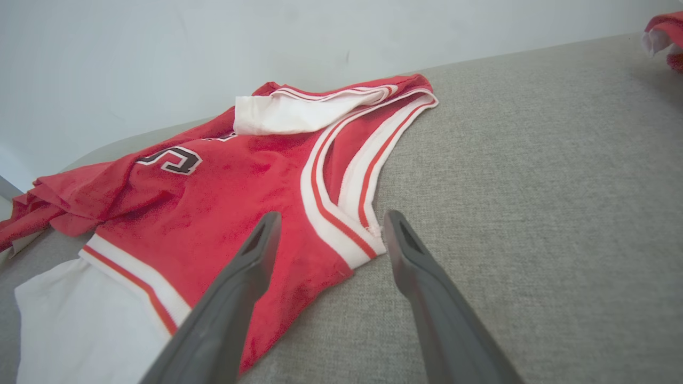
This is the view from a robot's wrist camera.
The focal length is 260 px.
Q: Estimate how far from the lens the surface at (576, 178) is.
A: About 127 mm.
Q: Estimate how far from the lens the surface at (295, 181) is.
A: About 175 mm.
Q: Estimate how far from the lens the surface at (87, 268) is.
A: About 183 mm.
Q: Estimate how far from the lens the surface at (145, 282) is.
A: About 147 mm.
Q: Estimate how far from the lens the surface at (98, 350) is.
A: About 134 mm.
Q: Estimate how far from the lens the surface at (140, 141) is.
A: About 381 mm.
